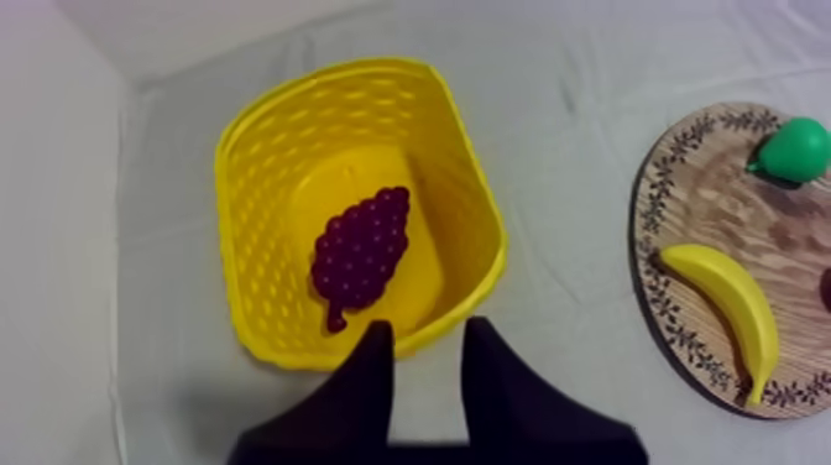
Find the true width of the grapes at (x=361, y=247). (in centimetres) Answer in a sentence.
Measured across, the grapes at (x=361, y=247) comes to 6.8 centimetres.

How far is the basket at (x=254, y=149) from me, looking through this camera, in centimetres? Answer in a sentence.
The z-distance from the camera to the basket at (x=254, y=149) is 39.7 centimetres.

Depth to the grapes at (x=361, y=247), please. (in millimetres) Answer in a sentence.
The estimated depth of the grapes at (x=361, y=247) from the camera is 385 millimetres.

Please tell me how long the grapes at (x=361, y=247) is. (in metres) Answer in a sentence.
The object referred to as the grapes at (x=361, y=247) is roughly 0.117 metres long.

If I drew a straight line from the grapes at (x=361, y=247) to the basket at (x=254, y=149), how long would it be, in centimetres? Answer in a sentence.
distance from the grapes at (x=361, y=247) to the basket at (x=254, y=149) is roughly 13.0 centimetres

